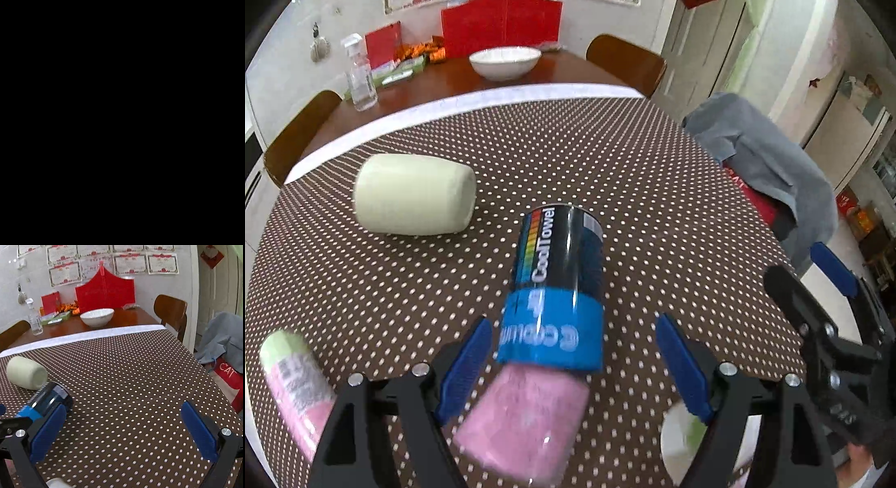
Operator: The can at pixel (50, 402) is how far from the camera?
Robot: 20.5 cm
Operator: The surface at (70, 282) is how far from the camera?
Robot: 99.0 cm
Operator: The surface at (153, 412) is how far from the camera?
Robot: 23.9 cm
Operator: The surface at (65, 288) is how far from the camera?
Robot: 101.1 cm
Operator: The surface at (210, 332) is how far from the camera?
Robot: 54.4 cm
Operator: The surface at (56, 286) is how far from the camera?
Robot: 98.9 cm
